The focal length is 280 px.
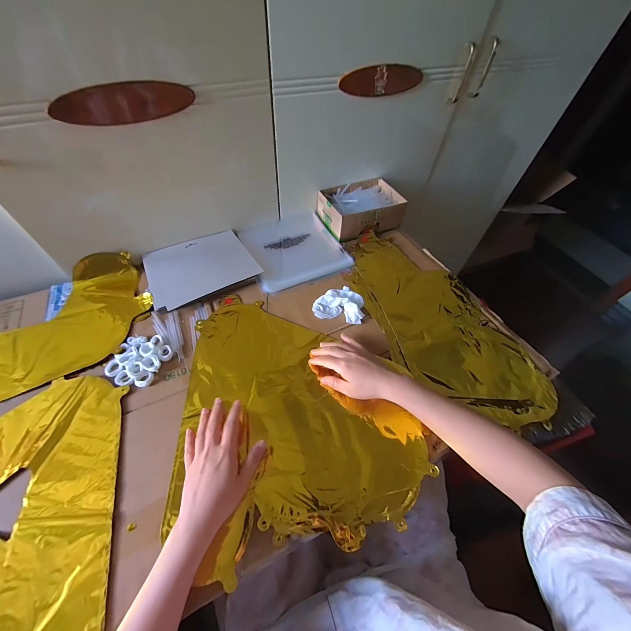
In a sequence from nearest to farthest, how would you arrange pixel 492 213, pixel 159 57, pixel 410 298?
pixel 410 298 → pixel 159 57 → pixel 492 213

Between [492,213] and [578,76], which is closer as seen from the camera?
[578,76]

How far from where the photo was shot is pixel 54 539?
12.58 inches

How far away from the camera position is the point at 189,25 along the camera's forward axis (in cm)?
83.4

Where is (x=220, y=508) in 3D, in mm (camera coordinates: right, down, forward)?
(-108, 219, 313)

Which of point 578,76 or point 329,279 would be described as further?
point 578,76

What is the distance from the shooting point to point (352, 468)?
0.387 m

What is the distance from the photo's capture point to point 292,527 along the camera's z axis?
1.142ft

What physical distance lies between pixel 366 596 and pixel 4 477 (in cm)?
47.7

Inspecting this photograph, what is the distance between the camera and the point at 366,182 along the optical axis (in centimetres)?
71.9

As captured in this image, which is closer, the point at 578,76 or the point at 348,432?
the point at 348,432

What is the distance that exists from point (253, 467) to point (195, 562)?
0.101m

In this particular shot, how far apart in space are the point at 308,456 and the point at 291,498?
0.178 feet

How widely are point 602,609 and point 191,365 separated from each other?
516 millimetres

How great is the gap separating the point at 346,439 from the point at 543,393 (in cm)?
35.5

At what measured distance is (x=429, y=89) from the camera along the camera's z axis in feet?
2.063

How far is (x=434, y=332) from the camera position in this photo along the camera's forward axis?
1.748 ft

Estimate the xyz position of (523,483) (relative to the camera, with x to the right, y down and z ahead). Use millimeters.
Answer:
(241, 195, 319)

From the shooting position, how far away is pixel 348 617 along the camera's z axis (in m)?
0.326

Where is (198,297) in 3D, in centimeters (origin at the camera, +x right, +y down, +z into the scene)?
(-23.0, -3.4, 54.3)

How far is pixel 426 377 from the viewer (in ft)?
1.529

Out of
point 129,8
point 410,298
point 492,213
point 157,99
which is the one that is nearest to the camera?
point 157,99

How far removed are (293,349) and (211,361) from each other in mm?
139
